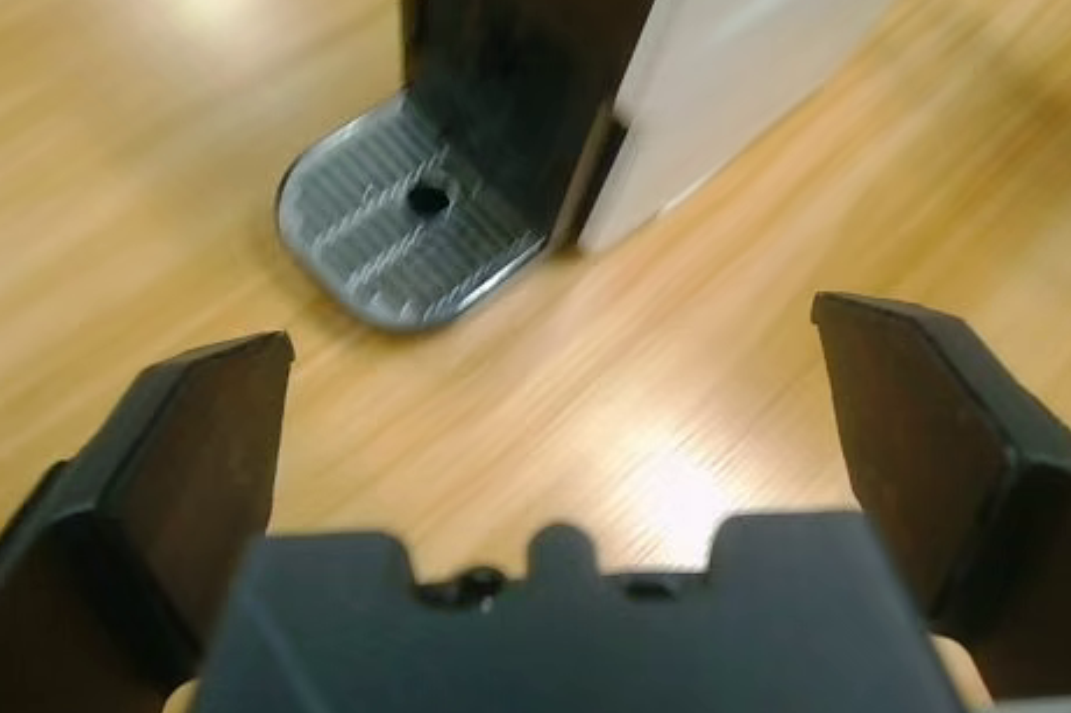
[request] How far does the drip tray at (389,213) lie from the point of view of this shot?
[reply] 25.6 cm.
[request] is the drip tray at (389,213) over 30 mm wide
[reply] Yes.
